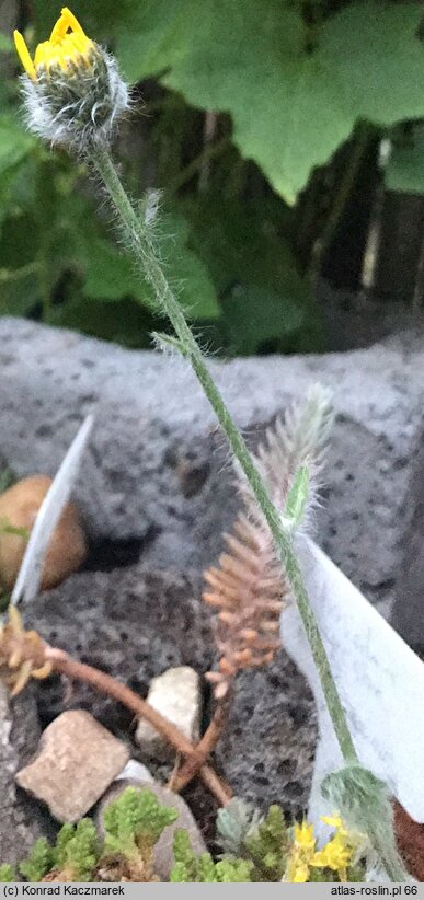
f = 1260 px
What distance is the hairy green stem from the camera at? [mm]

223mm

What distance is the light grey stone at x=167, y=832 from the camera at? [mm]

274mm

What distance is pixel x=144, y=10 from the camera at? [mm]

352mm

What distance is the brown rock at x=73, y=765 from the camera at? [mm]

281mm

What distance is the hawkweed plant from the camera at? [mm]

206mm

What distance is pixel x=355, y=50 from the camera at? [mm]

350mm

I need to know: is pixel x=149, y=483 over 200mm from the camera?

yep

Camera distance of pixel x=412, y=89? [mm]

335mm

